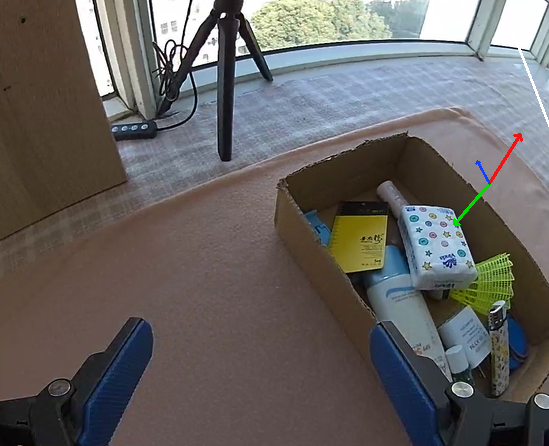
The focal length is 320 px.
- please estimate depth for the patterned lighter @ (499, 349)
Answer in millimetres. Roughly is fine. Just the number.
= 194
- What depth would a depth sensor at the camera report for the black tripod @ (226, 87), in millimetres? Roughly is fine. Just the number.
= 321
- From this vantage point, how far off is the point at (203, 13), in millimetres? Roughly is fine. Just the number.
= 330
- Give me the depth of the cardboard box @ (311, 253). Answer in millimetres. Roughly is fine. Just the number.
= 238
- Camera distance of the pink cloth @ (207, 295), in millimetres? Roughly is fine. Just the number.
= 258
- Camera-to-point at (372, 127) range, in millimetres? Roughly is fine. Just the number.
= 408
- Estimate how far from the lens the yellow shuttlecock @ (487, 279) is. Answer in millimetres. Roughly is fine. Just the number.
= 224
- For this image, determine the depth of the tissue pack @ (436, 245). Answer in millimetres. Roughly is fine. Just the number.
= 232
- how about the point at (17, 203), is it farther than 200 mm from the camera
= Yes.
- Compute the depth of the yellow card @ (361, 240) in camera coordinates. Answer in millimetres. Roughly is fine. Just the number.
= 266
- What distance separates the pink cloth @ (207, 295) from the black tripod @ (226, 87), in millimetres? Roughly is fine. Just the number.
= 217
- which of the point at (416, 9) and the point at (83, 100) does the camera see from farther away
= point at (416, 9)
